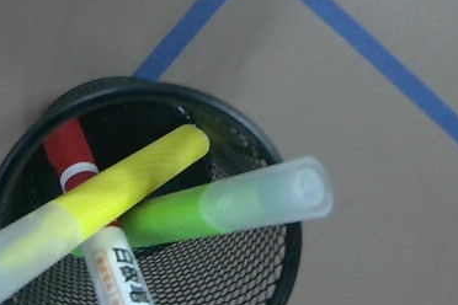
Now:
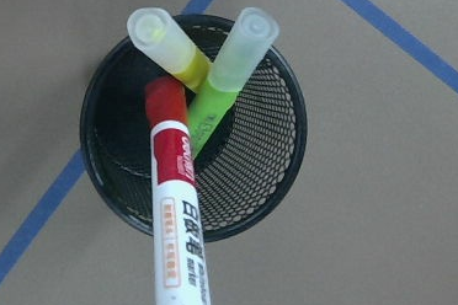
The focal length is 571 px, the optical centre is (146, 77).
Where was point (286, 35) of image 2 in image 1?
[283, 86]
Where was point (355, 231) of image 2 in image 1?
out of view
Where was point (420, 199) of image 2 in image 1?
[431, 296]
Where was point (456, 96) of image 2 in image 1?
out of view
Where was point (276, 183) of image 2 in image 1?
out of view
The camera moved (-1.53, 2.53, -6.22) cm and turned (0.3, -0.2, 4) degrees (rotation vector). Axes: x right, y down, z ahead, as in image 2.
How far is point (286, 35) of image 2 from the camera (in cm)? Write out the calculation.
Same point in image 1: (283, 86)
Lens distortion: small
With the camera's turn undone = (283, 86) rotated by (-0.3, 0.2, -4) degrees = (286, 79)
Disparity in y = 79 - 35 = 44 px
Pixels from centre = 79 - 77 = 2 px
Depth = (focal length * move down - pixels from centre * move ahead) / disparity = (571 * 2.53 - 2 * (-6.22)) / 44 = (1444.63 - (-12.44)) / 44 = 1457.07 / 44 = 33.1 cm
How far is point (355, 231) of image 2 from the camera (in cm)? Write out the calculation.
Same point in image 1: out of view, so can't triangulate
Depth: about 33.1 cm
